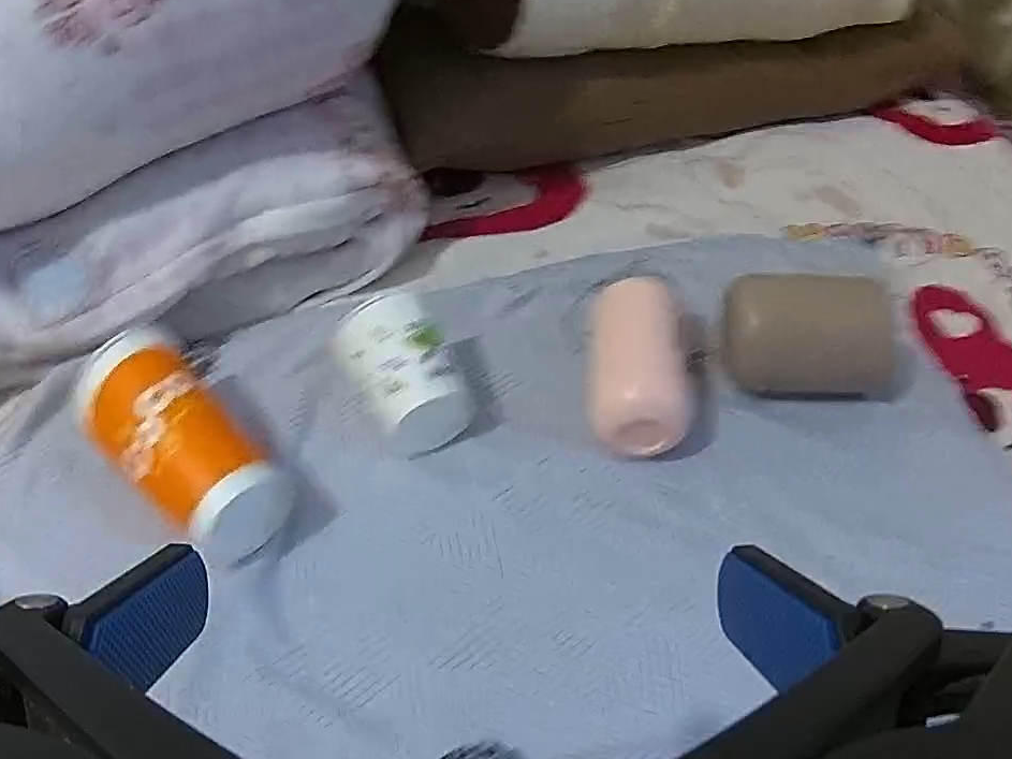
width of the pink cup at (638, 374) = 5.6cm
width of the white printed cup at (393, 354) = 5.5cm
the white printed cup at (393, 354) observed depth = 46.1cm
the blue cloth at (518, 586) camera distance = 41.2cm
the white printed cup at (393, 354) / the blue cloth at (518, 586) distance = 14.9cm
